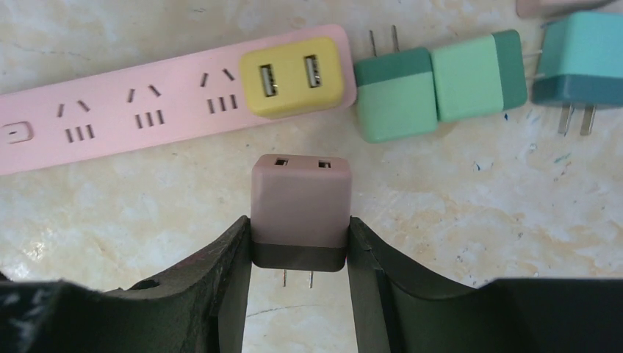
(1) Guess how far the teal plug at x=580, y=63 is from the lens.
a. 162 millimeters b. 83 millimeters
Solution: a.
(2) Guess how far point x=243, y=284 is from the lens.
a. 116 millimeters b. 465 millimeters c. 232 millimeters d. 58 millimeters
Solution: a.
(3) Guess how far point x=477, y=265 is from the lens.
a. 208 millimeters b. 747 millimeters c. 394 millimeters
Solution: a.
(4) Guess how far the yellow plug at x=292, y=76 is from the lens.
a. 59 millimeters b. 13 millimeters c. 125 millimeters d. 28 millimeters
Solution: c.
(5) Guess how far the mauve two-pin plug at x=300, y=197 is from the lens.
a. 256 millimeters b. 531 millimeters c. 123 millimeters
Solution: c.
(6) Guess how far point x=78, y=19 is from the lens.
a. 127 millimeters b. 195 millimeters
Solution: b.
